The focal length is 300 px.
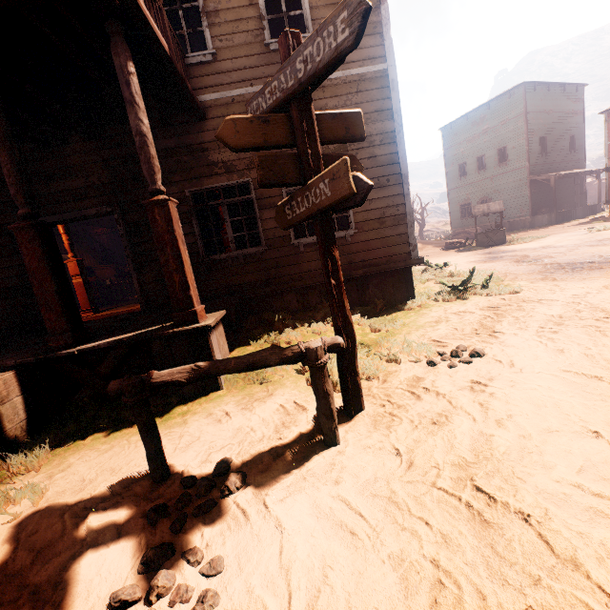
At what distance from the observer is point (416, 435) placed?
2.55m

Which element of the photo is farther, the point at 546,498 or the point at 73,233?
the point at 73,233

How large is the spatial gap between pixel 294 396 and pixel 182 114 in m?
6.05

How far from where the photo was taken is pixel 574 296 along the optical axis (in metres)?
5.43

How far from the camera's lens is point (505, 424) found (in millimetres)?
2467

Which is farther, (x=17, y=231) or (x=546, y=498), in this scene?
(x=17, y=231)

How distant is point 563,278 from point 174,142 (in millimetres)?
8943

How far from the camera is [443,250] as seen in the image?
20.4 metres

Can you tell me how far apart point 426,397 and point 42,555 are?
3286 mm

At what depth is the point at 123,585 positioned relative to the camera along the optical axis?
175 cm

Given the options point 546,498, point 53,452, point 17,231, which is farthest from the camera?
point 17,231

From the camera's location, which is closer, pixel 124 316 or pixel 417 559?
pixel 417 559

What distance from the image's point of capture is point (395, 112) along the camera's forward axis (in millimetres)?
6391

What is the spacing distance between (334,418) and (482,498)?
1.12 m

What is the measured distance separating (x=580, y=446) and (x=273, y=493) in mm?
2173

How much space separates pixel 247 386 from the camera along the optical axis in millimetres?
4203

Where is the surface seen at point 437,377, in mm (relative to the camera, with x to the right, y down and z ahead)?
(1494, 825, 3451)

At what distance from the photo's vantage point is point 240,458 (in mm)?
2660

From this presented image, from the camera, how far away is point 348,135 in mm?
2820

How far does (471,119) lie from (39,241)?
113ft

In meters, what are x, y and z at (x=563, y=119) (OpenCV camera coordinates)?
(21.93, -15.71, 25.84)

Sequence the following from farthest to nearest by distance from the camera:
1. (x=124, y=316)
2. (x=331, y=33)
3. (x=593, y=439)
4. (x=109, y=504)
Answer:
(x=124, y=316), (x=109, y=504), (x=593, y=439), (x=331, y=33)

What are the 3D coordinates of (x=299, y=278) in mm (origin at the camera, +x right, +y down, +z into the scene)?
(-118, -590, 6867)
